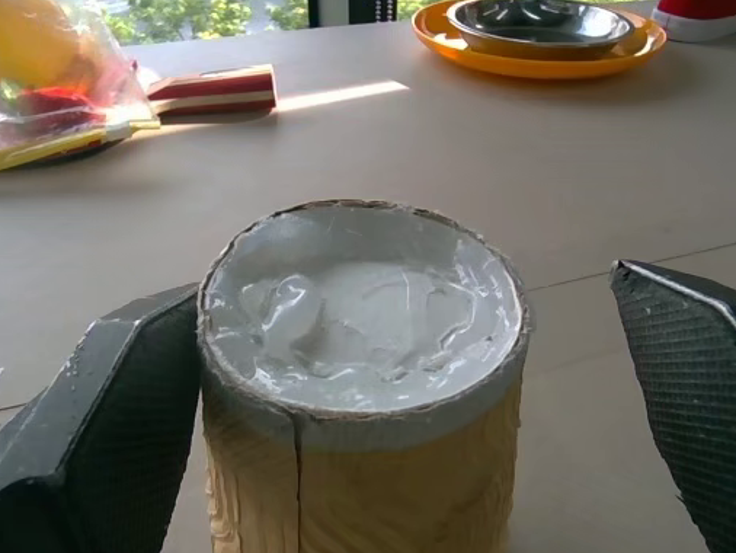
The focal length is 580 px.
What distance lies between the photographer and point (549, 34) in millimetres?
459

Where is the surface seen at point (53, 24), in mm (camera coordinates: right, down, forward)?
(-179, -144, 317)

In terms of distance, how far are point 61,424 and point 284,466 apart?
0.090 ft

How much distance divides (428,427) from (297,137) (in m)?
0.291

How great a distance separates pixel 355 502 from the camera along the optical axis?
3.00 inches

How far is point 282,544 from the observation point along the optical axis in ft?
0.271

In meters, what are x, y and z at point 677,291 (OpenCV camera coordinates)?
(0.044, 0.002, 0.082)

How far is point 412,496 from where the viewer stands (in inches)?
3.05

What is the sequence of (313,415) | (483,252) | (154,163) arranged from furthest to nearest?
(154,163) → (483,252) → (313,415)

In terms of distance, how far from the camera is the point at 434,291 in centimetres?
9.0

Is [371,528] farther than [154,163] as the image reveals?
No

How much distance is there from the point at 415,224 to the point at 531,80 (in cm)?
36.3

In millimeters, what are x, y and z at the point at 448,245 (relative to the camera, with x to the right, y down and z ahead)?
(13, -5, 95)

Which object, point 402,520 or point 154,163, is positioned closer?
point 402,520

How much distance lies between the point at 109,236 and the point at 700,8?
0.498 meters

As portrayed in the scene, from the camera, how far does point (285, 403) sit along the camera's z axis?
7.0 centimetres

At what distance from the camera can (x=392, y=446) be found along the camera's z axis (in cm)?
7.2

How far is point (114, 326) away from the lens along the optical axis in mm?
78

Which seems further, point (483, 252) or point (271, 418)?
point (483, 252)

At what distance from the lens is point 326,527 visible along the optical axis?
0.257 ft

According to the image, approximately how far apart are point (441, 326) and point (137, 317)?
0.044m

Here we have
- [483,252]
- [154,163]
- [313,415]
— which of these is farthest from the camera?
[154,163]
